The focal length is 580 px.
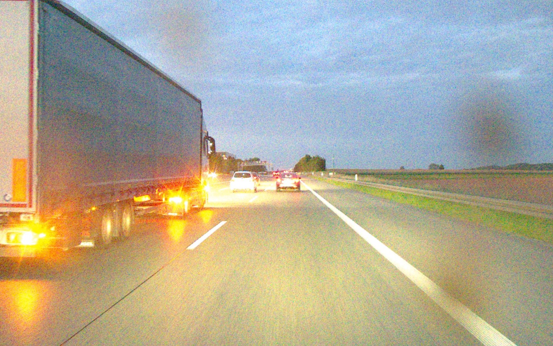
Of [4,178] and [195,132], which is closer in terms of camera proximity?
[4,178]

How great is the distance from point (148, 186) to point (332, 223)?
602 cm

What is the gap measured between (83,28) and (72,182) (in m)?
2.45

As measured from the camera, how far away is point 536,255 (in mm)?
10665

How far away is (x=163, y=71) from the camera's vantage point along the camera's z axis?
51.1 feet

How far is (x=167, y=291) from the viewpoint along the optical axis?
24.5ft

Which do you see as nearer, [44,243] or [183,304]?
[183,304]

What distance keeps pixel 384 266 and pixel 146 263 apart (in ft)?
12.9

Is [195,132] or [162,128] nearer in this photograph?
[162,128]

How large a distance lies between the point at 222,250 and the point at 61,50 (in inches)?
178

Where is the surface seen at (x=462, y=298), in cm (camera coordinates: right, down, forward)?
(227, 145, 698)

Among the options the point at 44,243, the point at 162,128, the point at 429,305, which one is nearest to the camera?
the point at 429,305

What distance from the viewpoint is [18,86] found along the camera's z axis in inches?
294

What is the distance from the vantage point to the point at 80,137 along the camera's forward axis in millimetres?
9611

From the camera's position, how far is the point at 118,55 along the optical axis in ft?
38.6

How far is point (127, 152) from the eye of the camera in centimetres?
1234

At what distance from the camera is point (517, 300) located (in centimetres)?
697

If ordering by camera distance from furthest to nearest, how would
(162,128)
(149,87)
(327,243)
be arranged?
(162,128) → (149,87) → (327,243)

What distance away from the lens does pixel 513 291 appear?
7.44 m

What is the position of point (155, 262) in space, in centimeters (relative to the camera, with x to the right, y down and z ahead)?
(-201, 142, 976)

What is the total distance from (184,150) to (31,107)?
10.5 m

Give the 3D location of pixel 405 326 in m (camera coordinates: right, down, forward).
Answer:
(1.28, 1.45, 5.70)

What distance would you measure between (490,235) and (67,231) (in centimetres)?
966
